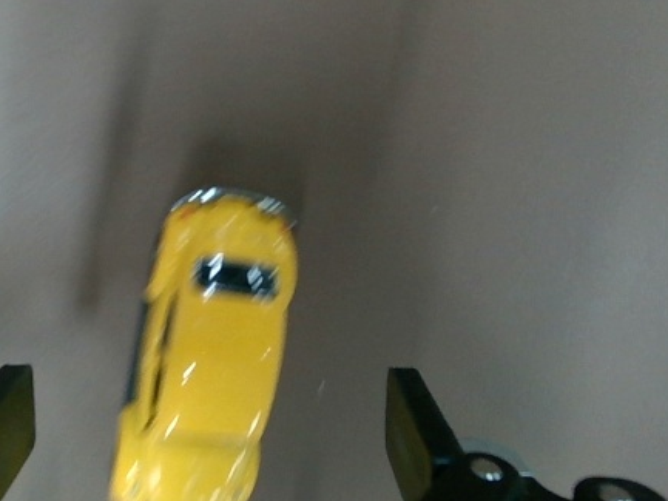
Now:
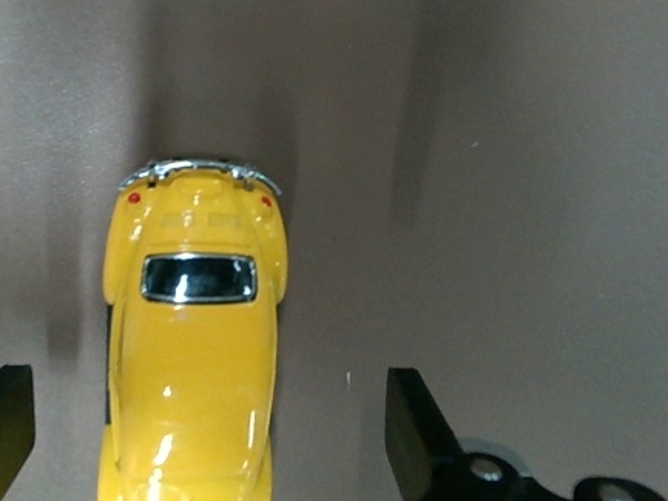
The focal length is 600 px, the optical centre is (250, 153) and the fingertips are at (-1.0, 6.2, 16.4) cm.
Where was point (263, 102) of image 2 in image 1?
[285, 154]
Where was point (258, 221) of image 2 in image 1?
[279, 241]
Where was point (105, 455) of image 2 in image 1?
[127, 428]
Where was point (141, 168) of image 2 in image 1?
[188, 194]
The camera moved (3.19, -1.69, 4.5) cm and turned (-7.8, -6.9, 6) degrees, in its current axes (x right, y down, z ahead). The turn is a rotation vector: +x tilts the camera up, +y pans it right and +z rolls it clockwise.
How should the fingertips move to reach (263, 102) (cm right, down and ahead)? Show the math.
In image 1: (285, 154)
Lens distortion: small
Without the rotation = (285, 154) rotated by (7.8, 6.9, -6) degrees = (355, 64)
Parallax in x = 355 − 263 = 92 px
Pixels from centre = 355 − 250 = 105 px
Depth = (focal length × move right − pixels from centre × move ahead) / parallax = (600 × 3.19 − 105 × 4.5) / 92 = (1914 − 472.5) / 92 = 1441.5 / 92 = 15.7 cm
Right of the camera = (x − centre x) × depth / focal length = (263 − 250) × 15.7 / 600 = 0.3 cm
Down from the camera = (y − centre y) × depth / focal length = (102 − 153) × 15.7 / 600 = -1.3 cm
Offset = (right, down, depth) − fingertips = (0.3, -1.3, 15.7) − (-1.0, 6.2, 16.4) = (1.3, -7.5, -0.7) cm
Between the fingers? no
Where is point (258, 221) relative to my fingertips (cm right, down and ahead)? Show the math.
In image 1: (279, 241)
Lens distortion: small
Without the rotation = (279, 241) rotated by (7.8, 6.9, -6) degrees = (356, 152)
Parallax in x = 356 − 258 = 98 px
Pixels from centre = 356 − 250 = 106 px
Depth = (focal length × move right − pixels from centre × move ahead) / parallax = (600 × 3.19 − 106 × 4.5) / 98 = (1914 − 477) / 98 = 1437 / 98 = 14.7 cm
Right of the camera = (x − centre x) × depth / focal length = (258 − 250) × 14.7 / 600 = 0.2 cm
Down from the camera = (y − centre y) × depth / focal length = (221 − 153) × 14.7 / 600 = 1.7 cm
Offset = (right, down, depth) − fingertips = (0.2, 1.7, 14.7) − (-1.0, 6.2, 16.4) = (1.2, -4.5, -1.7) cm
Between the fingers? no
